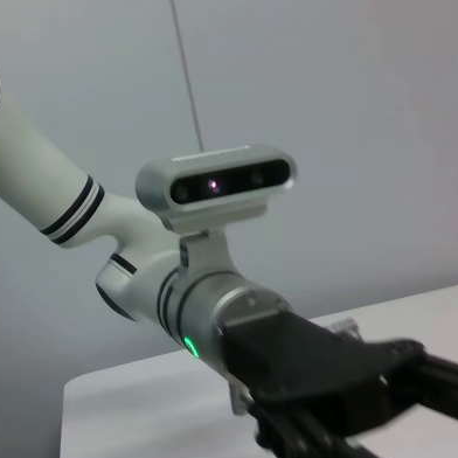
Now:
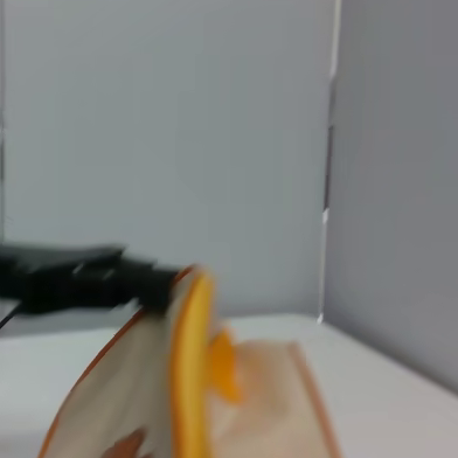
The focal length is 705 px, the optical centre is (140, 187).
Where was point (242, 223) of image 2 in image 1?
[449, 197]
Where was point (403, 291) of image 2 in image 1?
out of view
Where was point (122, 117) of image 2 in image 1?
[308, 120]
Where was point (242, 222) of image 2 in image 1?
[449, 195]
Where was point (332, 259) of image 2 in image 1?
out of view
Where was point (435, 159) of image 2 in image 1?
out of view
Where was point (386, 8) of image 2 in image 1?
out of view
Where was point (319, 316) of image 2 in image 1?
out of view
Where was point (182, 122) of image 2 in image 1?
[368, 111]
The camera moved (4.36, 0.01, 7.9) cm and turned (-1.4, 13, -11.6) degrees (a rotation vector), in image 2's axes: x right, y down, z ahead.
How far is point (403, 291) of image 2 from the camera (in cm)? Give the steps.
In image 1: out of view, so can't triangulate
Depth ≈ 80.5 cm
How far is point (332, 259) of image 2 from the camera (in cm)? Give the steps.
In image 1: out of view, so can't triangulate
Depth ≈ 93.2 cm
